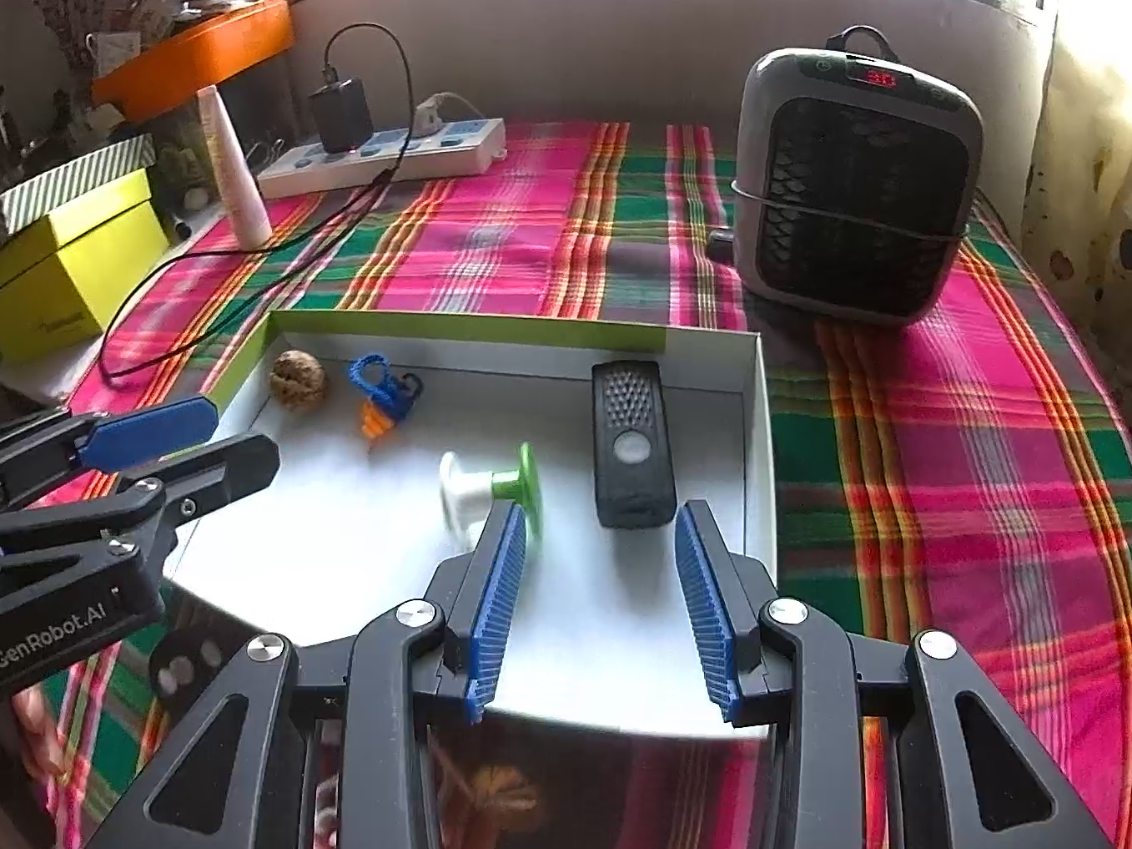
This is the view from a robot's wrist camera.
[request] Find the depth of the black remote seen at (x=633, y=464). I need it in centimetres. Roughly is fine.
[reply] Approx. 17 centimetres.
